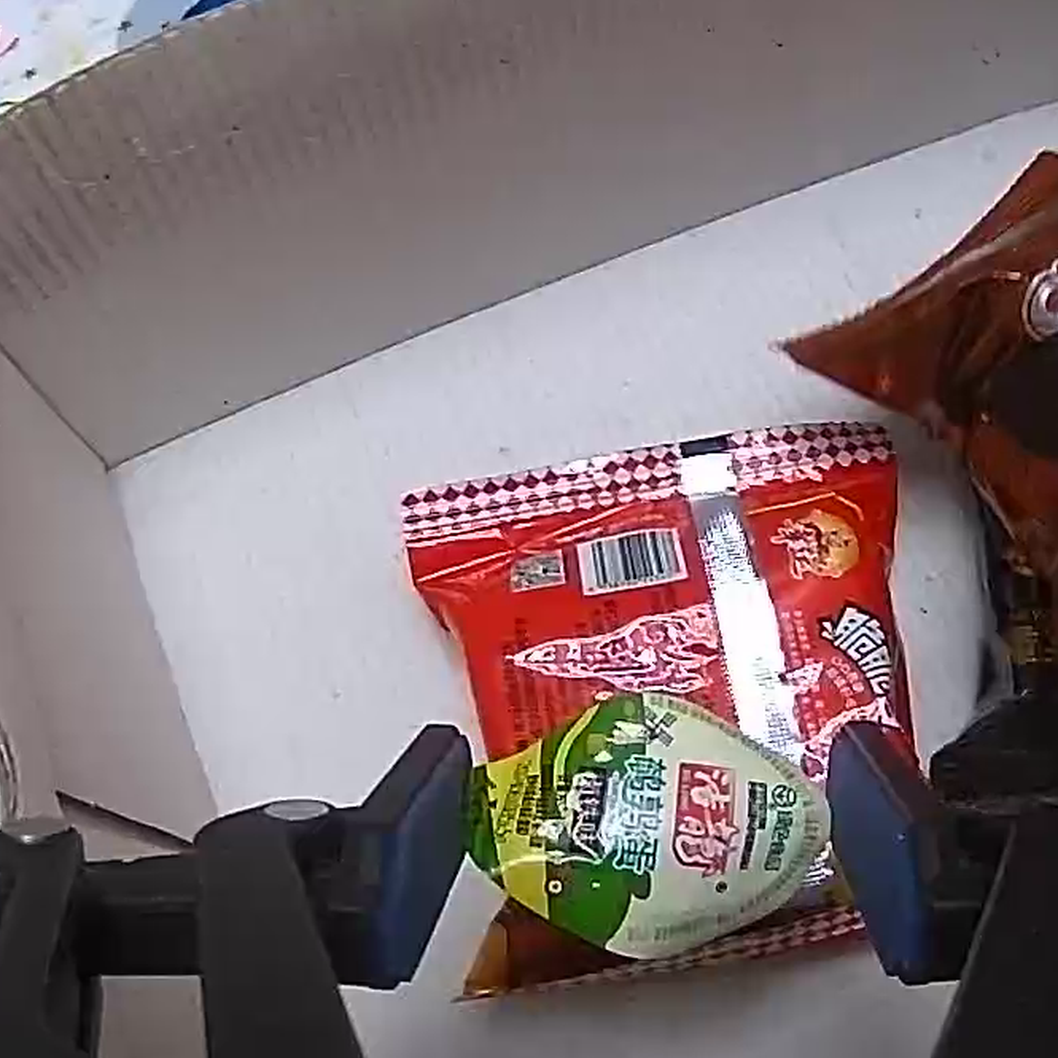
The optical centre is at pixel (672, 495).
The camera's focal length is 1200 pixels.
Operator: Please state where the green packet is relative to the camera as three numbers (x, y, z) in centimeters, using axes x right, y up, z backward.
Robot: [-0.1, -4.5, -14.7]
